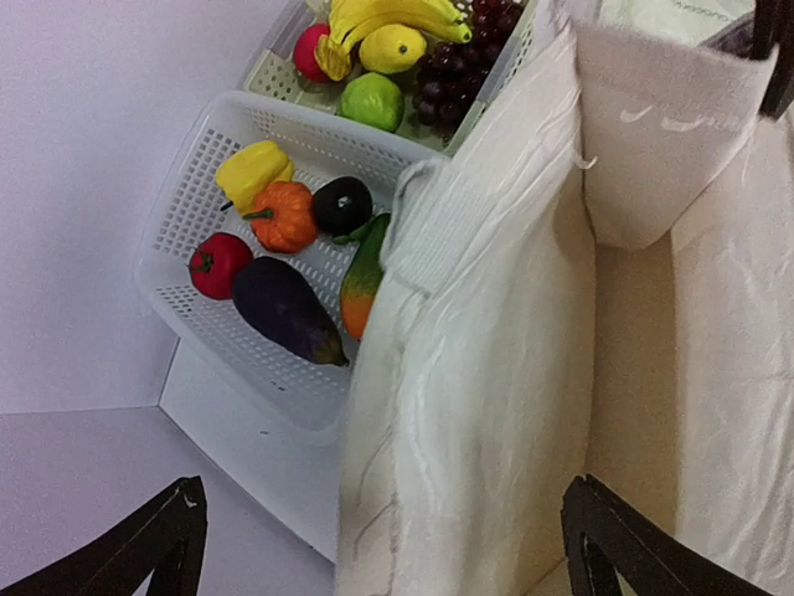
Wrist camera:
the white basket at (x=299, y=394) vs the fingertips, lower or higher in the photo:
higher
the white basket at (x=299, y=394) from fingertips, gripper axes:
left 0.082 m / down 0.166 m / forward 0.246 m
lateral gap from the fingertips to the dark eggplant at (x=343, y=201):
left 0.042 m
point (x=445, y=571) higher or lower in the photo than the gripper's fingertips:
lower
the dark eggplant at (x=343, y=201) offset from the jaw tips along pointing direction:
0.340 m
